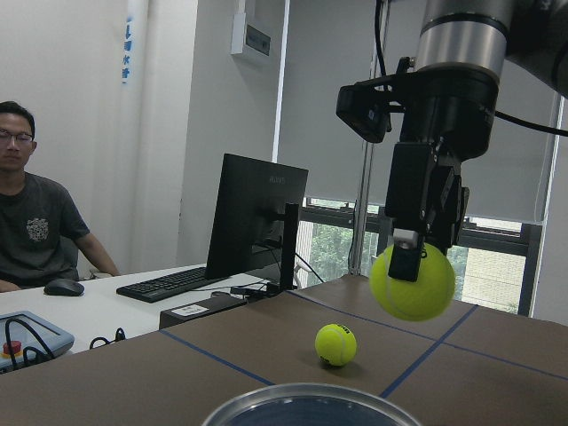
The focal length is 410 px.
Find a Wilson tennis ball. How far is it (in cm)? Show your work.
Position in the image: (409, 301)
Opposite edges: (370, 286), (454, 279)
Size in pixels = √((454 − 370)² + (286 − 279)²) = 84 px
Actual size ≈ 6.6 cm
Depth = focal length × actual size ÷ size in pixels = 410 × 6.6 ÷ 84 = 32.2 cm
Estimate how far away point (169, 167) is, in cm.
240.8
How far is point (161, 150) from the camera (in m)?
2.44
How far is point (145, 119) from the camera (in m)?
2.50
